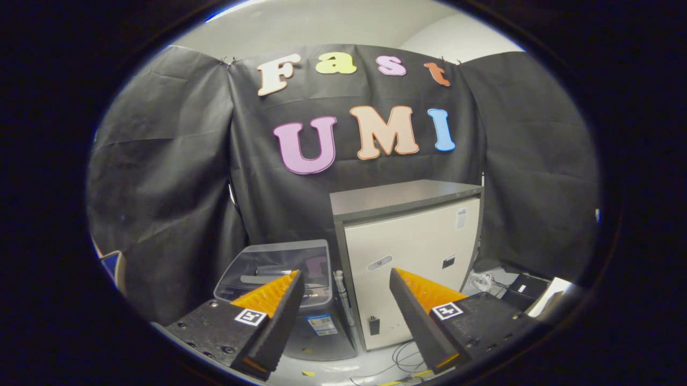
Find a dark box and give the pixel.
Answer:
(528, 289)

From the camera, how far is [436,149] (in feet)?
2.373

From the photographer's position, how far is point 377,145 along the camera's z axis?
679 millimetres

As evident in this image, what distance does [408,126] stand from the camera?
680mm

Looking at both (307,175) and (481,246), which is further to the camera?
(481,246)

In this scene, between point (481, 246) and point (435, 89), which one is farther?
point (481, 246)

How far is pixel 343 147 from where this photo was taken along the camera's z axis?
668 mm

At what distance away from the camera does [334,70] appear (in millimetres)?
604

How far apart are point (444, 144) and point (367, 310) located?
0.838m

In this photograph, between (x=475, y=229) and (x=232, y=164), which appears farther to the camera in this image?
(x=232, y=164)

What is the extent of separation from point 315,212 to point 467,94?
124.3 centimetres

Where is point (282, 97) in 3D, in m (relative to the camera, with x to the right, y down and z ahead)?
(-0.283, -0.503, 0.589)

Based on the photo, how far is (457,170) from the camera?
75.6 centimetres

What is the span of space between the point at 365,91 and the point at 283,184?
592 millimetres

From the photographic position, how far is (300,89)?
596mm

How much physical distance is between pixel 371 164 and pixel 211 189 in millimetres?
671

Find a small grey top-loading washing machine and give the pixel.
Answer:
(302,260)

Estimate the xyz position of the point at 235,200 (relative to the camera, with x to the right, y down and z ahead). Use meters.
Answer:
(-0.484, 0.003, 0.647)

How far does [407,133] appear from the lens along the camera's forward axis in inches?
26.91
